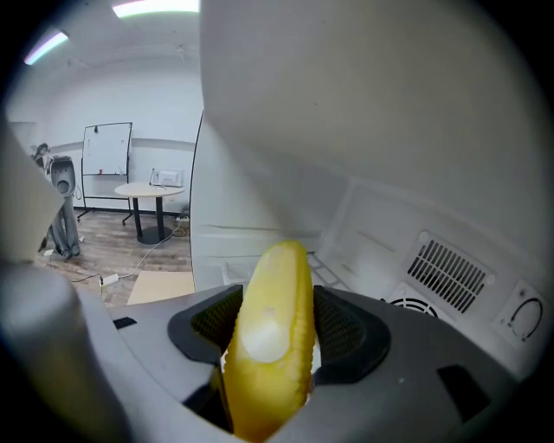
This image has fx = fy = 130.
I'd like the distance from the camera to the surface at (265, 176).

Estimated at 5.1in.

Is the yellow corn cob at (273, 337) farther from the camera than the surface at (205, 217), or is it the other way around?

My answer is the surface at (205, 217).

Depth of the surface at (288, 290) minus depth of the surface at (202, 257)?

Approximately -2.4in.

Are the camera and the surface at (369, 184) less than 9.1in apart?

yep

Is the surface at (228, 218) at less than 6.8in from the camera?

yep

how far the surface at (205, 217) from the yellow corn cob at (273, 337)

Roughly 4.6in in a straight line.

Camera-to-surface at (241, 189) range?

Approximately 5.0in.

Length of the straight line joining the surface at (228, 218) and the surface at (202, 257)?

Estimated: 2.3in.

